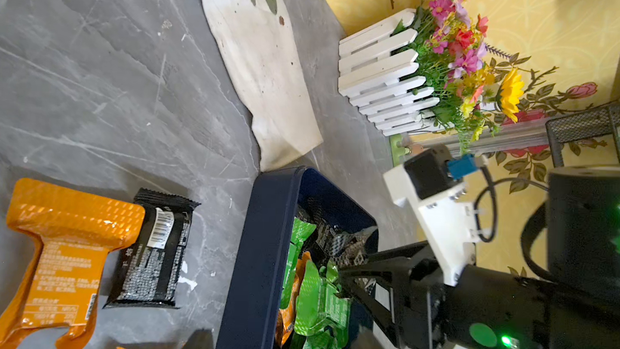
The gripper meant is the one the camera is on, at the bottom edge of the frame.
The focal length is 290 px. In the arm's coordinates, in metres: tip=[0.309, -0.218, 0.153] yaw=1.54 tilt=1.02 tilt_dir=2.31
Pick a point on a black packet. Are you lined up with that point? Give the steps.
Black packet: at (145, 282)
Where the gripper would land, going straight down: (113, 293)
Gap right in the image ≈ 0.017 m
Gap up in the image ≈ 0.004 m
Image right, in the arm's axes = (cos(yaw), sin(yaw)) = (cos(1.54), sin(1.54)) = (0.031, 1.000)
Image up, in the arm's axes = (-sin(yaw), cos(yaw)) = (-1.000, 0.031)
Move = gap right * image right + gap up * image up = 0.017 * (0.031, 1.000) + 0.004 * (-1.000, 0.031) = (-0.003, 0.017) m
Goal = tip + move = (0.309, -0.218) + (-0.003, 0.017) = (0.306, -0.201) m
Distance to move = sqrt((-0.003)^2 + 0.017^2) = 0.017 m
Lined up (within 0.02 m)? 0.017 < 0.02, so yes
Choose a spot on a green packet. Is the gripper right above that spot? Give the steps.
Green packet: at (302, 229)
Where the gripper would land, going straight down: (113, 293)
Gap right in the image ≈ 0.170 m
Gap up in the image ≈ 0.039 m
Image right, in the arm's axes = (cos(yaw), sin(yaw)) = (cos(1.54), sin(1.54)) = (0.031, 1.000)
Image up, in the arm's axes = (-sin(yaw), cos(yaw)) = (-1.000, 0.031)
Move = gap right * image right + gap up * image up = 0.170 * (0.031, 1.000) + 0.039 * (-1.000, 0.031) = (-0.034, 0.171) m
Goal = tip + move = (0.309, -0.218) + (-0.034, 0.171) = (0.275, -0.047) m
Distance to move = sqrt((-0.034)^2 + 0.171^2) = 0.174 m
Lined up (within 0.02 m)? 0.174 >= 0.02, so no
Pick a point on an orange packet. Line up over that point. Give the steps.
Orange packet: at (299, 272)
Where the gripper would land, going straight down: (113, 293)
Gap right in the image ≈ 0.185 m
Gap up in the image ≈ -0.004 m
Image right, in the arm's axes = (cos(yaw), sin(yaw)) = (cos(1.54), sin(1.54)) = (0.031, 1.000)
Image up, in the arm's axes = (-sin(yaw), cos(yaw)) = (-1.000, 0.031)
Move = gap right * image right + gap up * image up = 0.185 * (0.031, 1.000) + (-0.004) * (-1.000, 0.031) = (0.010, 0.185) m
Goal = tip + move = (0.309, -0.218) + (0.010, 0.185) = (0.319, -0.033) m
Distance to move = sqrt(0.010^2 + 0.185^2) = 0.185 m
Lined up to begin with (within 0.02 m)? 0.185 >= 0.02, so no
